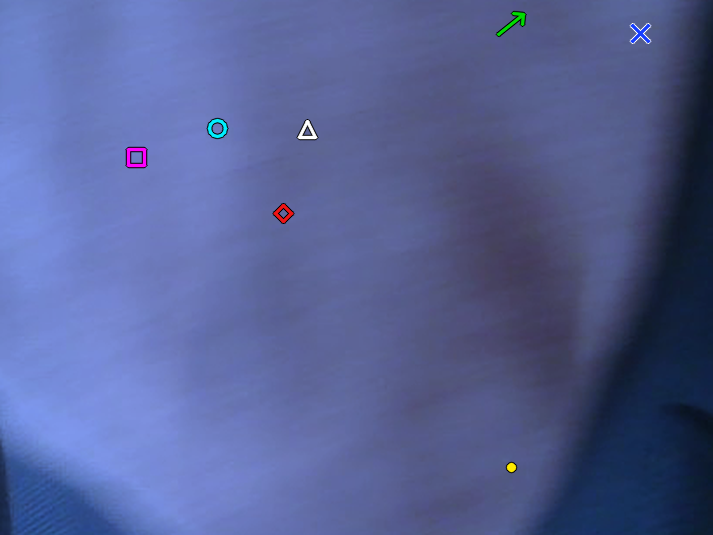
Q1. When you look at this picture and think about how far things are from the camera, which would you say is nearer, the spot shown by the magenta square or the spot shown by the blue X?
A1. the spot shown by the blue X

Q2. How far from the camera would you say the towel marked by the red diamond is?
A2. 17.3 cm

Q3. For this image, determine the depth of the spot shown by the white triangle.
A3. 16.8 cm

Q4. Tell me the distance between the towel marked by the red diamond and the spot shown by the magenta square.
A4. 2.9 cm

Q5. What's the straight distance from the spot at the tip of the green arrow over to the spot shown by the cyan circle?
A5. 5.3 cm

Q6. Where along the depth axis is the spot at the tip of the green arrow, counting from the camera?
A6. 15.2 cm

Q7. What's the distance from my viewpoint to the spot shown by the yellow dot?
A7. 17.1 cm

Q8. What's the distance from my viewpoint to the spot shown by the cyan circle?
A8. 17.4 cm

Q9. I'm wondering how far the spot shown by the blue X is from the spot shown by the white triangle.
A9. 5.2 cm

